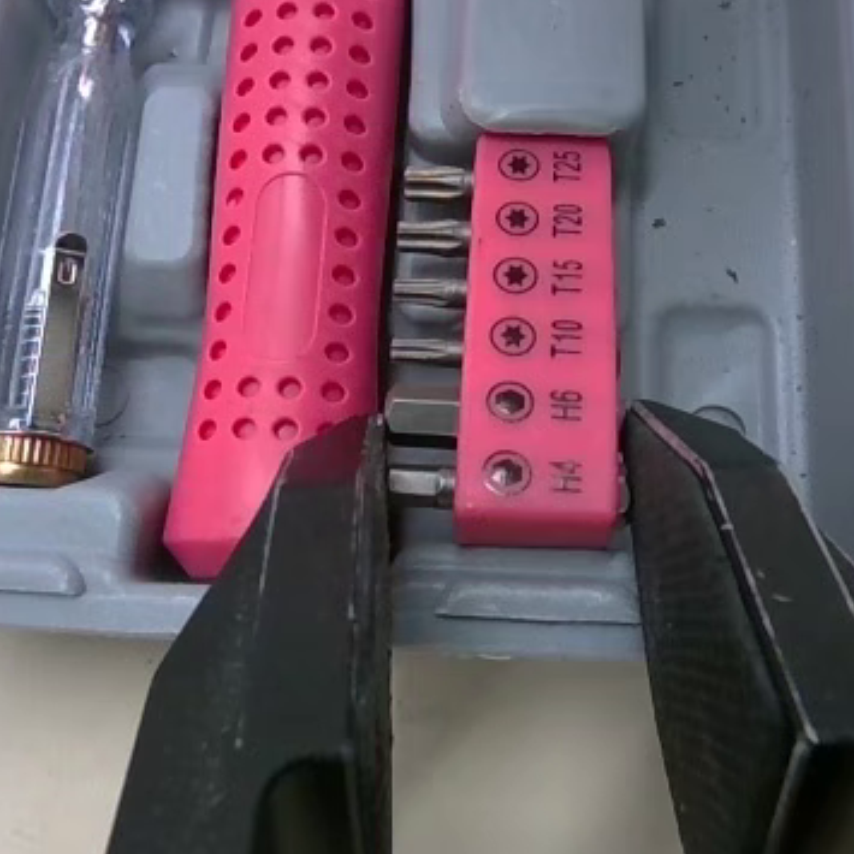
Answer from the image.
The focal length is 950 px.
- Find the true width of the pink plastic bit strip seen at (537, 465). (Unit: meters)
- 0.016 m
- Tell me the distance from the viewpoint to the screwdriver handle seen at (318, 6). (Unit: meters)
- 0.110 m
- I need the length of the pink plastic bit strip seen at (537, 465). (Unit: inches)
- 1.8 in
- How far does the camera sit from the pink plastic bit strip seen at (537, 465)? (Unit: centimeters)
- 9.4 cm
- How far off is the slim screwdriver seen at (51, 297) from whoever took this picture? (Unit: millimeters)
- 108 mm
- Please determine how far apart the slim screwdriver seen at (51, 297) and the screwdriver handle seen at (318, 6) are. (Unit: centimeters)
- 4.6 cm
